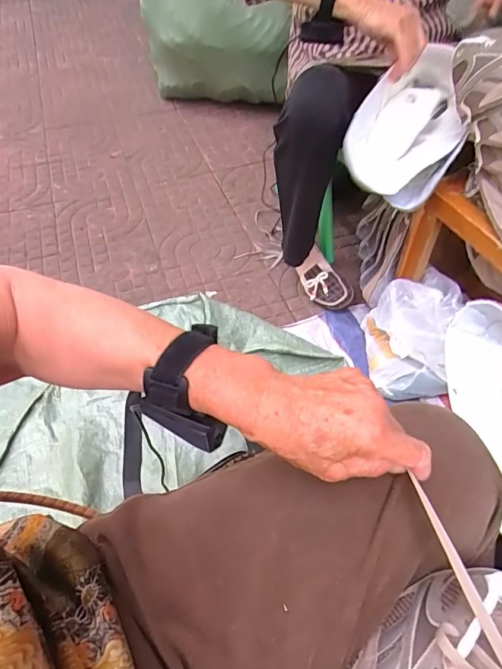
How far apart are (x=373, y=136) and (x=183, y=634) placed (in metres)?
0.71

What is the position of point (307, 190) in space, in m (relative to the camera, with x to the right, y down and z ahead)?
(0.102, -0.261, 0.800)

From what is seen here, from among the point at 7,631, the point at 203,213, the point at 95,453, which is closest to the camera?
the point at 7,631

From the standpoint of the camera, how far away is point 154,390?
312 mm

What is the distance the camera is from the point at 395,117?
0.71m

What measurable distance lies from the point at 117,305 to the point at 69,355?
0.05m

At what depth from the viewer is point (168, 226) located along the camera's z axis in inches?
47.52

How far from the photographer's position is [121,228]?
1.20m

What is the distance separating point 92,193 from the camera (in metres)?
1.29

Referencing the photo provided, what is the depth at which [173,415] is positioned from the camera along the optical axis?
0.35 metres

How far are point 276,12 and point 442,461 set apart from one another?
1.23 metres

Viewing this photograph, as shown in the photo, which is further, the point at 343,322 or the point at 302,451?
the point at 343,322

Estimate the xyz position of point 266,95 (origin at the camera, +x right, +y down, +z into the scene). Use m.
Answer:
(0.050, -0.762, 1.412)

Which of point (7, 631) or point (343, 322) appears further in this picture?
point (343, 322)

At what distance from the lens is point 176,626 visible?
0.982ft

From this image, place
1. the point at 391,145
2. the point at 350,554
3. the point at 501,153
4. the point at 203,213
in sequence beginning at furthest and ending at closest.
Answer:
the point at 203,213
the point at 391,145
the point at 501,153
the point at 350,554

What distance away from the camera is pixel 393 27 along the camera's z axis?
0.62 meters

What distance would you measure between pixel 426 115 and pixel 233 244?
0.58m

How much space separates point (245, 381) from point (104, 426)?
2.008ft

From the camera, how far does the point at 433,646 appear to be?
30.7 cm

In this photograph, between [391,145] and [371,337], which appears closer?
[391,145]

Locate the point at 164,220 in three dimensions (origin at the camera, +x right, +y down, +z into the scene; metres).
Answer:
(-0.239, -0.312, 1.217)

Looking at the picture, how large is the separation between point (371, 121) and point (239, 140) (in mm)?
821
